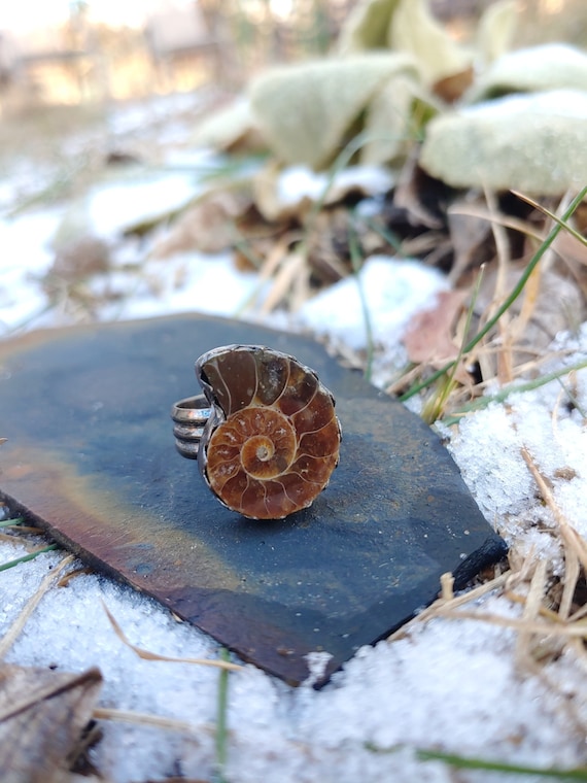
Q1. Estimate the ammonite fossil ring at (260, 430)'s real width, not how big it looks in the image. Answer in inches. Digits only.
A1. 0.9

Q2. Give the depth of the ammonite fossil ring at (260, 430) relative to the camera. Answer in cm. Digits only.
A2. 13.7

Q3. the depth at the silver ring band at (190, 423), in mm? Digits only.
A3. 142

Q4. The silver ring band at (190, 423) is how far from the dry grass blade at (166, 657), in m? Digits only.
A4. 0.037

